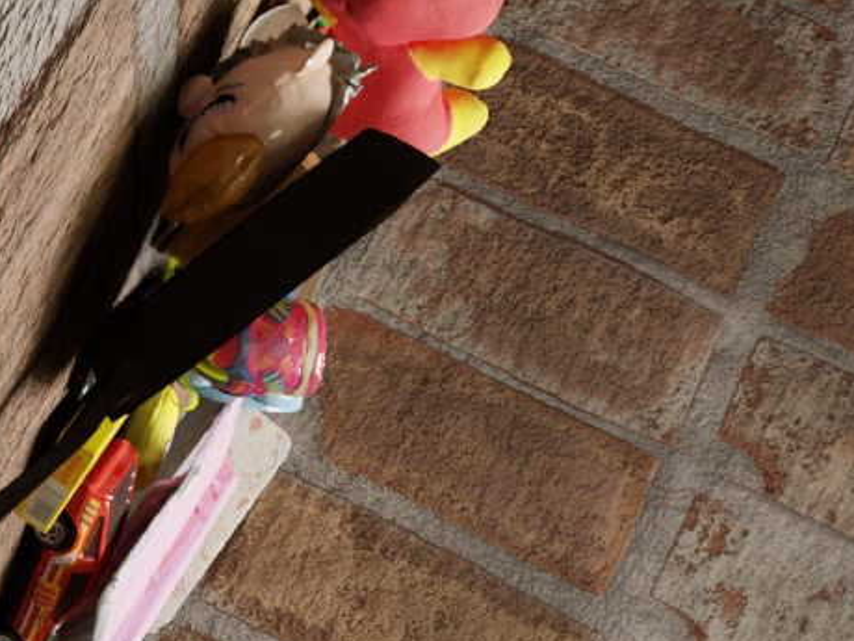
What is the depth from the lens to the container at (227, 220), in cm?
106.5
